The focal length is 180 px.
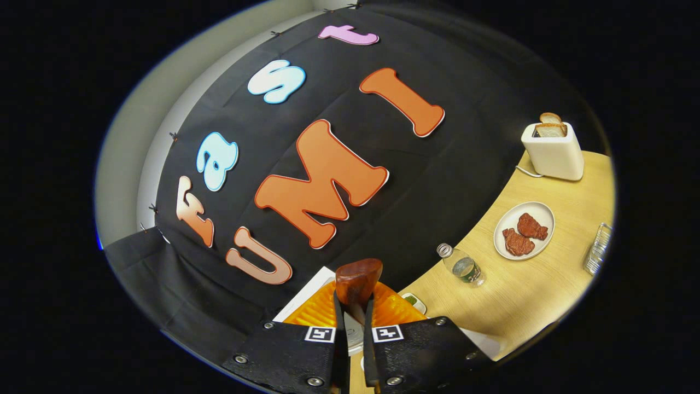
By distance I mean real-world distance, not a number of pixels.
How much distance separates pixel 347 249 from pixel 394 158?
376mm

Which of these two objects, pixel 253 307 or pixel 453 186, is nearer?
pixel 453 186

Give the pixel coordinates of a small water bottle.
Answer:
(462,266)

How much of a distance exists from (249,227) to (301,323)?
0.612 m

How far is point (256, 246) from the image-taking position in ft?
1.928

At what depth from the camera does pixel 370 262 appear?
10.6 centimetres

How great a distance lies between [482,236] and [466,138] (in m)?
0.387

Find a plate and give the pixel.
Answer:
(506, 218)

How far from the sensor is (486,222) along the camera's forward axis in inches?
19.26

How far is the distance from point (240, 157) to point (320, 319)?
61.2 cm

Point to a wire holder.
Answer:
[595,249]

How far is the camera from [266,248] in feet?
1.932

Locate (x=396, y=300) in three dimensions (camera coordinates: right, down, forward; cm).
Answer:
(2.8, 7.3, 9.4)

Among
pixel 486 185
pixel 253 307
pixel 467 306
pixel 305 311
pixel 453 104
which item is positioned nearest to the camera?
pixel 305 311

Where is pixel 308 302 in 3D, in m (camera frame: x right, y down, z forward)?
(-0.028, 0.074, 0.092)

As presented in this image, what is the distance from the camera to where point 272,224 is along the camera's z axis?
560mm

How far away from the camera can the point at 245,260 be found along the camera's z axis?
61.6 cm

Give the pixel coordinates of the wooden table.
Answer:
(525, 295)

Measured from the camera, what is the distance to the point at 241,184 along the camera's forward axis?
52.3 centimetres

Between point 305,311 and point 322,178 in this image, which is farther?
point 322,178

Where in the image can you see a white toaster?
[553, 153]

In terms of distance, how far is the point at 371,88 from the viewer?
0.444 m
